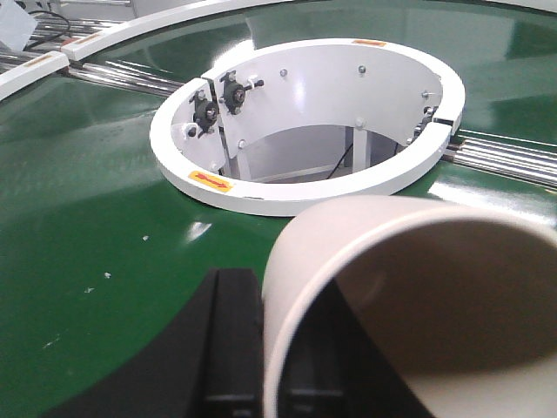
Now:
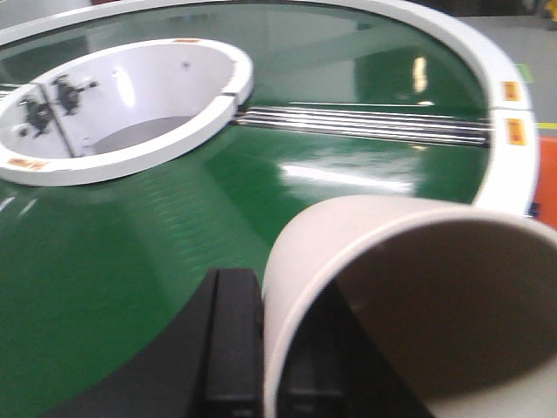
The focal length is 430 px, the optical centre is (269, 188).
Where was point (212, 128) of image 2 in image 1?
[427, 165]
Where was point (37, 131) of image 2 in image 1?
[201, 130]
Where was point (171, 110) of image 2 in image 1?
[333, 117]
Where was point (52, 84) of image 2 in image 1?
[221, 80]
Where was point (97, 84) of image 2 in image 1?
[263, 82]
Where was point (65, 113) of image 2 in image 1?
[228, 112]
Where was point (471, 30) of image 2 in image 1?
out of view
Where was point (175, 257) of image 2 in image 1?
hidden
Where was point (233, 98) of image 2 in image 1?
[450, 128]
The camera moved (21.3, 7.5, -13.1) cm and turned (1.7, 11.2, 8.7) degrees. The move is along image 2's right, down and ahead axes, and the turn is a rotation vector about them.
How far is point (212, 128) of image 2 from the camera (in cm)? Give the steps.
Match in image 1: (427, 165)
Lens distortion: small
Corrected for the turn = (427, 165) rotated by (-1.7, -11.2, -8.7) degrees = (333, 162)
Shift in x = 333 - 212 = 121 px
Pixels from centre = 333 - 269 = 64 px
Depth = (focal length * move right - pixels from centre * move ahead) / shift = (430 * 21.3 - 64 * (-13.1)) / 121 = (9159 - (-838.4)) / 121 = 9997.4 / 121 = 82.6 cm
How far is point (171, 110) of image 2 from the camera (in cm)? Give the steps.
Match in image 1: (333, 117)
Lens distortion: small
Corrected for the turn = (333, 117) rotated by (-1.7, -11.2, -8.7) degrees = (238, 128)
Shift in x = 238 - 171 = 67 px
Pixels from centre = 238 - 269 = -31 px
Depth = (focal length * move right - pixels from centre * move ahead) / shift = (430 * 21.3 - (-31) * (-13.1)) / 67 = (9159 - 406.1) / 67 = 8752.9 / 67 = 130.6 cm
